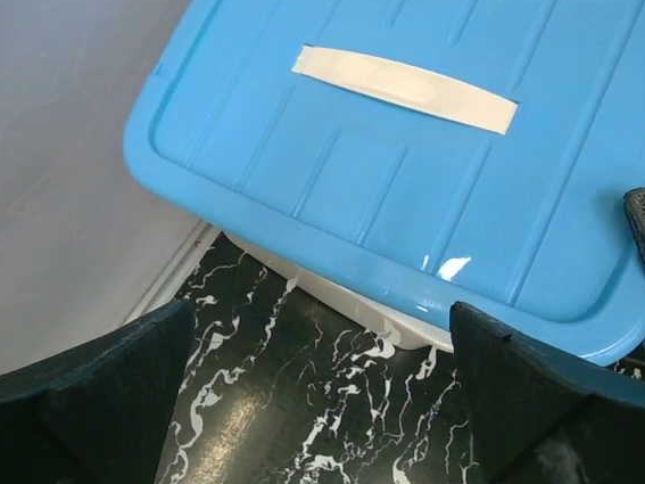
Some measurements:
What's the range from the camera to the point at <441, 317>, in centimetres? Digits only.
22.5

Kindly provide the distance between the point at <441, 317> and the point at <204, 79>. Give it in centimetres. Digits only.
20.6

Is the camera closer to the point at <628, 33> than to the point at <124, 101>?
Yes

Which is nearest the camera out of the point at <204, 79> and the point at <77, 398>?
point at <77, 398>

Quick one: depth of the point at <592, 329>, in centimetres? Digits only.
20.2

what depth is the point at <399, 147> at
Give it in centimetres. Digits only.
25.3

